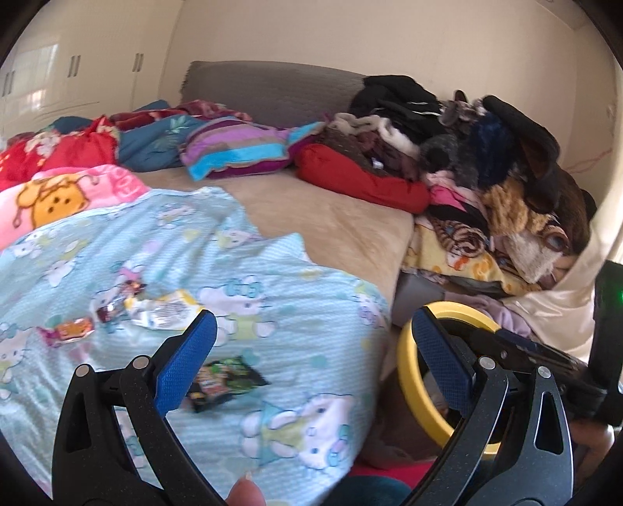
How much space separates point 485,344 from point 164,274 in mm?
374

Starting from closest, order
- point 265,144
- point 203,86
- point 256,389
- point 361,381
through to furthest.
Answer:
point 256,389
point 361,381
point 265,144
point 203,86

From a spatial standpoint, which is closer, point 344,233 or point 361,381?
point 361,381

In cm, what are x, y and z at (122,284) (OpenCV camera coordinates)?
(-24.8, 4.8, 24.0)

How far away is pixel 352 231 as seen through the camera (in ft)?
1.870

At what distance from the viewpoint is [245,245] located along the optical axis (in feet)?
1.244

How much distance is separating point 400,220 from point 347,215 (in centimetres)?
21.5

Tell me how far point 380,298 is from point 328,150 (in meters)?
0.579

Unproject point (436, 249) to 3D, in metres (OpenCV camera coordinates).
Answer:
(0.453, 0.005, 0.788)

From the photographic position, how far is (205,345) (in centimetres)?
9.5

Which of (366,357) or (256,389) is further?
(366,357)

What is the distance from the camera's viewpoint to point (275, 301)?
0.303 m

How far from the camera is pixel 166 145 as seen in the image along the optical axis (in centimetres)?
67.6

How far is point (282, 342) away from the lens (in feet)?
0.842

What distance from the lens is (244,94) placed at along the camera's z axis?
143.9 centimetres

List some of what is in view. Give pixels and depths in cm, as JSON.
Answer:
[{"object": "light blue cartoon blanket", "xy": [233, 272], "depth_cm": 32.1}]

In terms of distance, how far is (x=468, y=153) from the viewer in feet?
2.324

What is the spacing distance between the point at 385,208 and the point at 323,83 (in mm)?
1050
